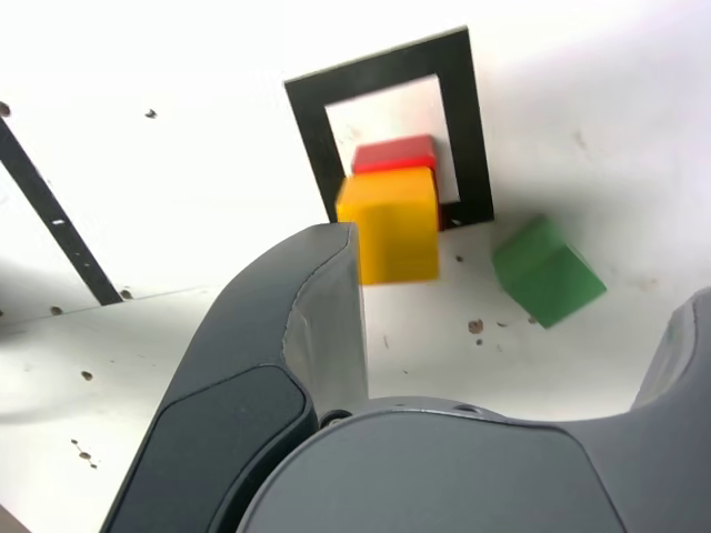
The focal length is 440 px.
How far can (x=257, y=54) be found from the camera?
226mm

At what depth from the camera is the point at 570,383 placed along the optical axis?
1.045 ft

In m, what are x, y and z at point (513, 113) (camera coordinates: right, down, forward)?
(0.086, -0.081, 0.229)

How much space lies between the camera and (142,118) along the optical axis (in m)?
0.248

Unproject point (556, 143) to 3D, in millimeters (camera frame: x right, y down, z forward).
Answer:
(111, -67, 234)

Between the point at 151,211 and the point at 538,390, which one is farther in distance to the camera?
the point at 538,390

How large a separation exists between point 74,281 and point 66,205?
0.061m

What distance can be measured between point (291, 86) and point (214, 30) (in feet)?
0.153

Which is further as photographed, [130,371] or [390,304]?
[130,371]

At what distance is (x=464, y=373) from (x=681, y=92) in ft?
0.705

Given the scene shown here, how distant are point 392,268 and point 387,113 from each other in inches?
3.76

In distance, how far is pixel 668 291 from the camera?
273 millimetres

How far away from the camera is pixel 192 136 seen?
0.251 m

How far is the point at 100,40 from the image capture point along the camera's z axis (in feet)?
0.752

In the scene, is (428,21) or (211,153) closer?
(428,21)

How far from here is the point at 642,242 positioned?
258 millimetres

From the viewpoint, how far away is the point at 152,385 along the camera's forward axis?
0.363 metres

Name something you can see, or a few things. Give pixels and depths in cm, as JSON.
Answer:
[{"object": "yellow cube", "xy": [390, 224], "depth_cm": 17.9}, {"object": "narrow black strip", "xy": [49, 217], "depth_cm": 28.8}, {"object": "red cube", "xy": [394, 154], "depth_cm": 21.5}, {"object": "green cube", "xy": [549, 269], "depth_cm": 22.8}]
